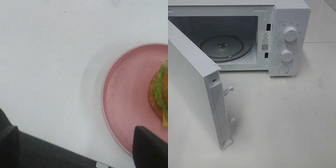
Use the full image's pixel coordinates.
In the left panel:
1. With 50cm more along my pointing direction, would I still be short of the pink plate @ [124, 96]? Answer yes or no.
No
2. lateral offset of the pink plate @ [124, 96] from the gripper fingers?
For the pink plate @ [124, 96]: 0.085m right.
